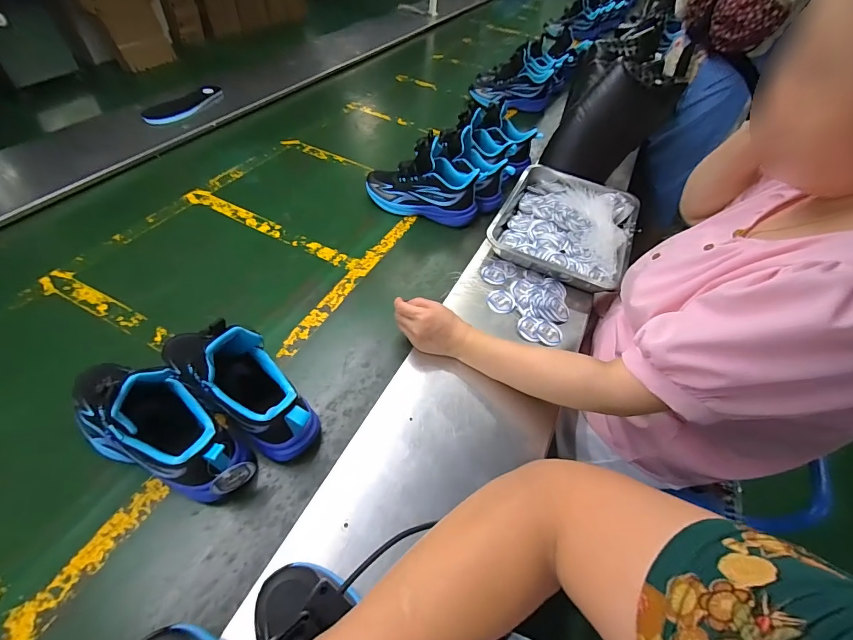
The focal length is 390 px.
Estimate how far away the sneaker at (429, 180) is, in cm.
80.1
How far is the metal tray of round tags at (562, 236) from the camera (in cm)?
80.4
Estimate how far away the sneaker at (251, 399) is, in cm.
48.3
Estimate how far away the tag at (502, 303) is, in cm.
68.1
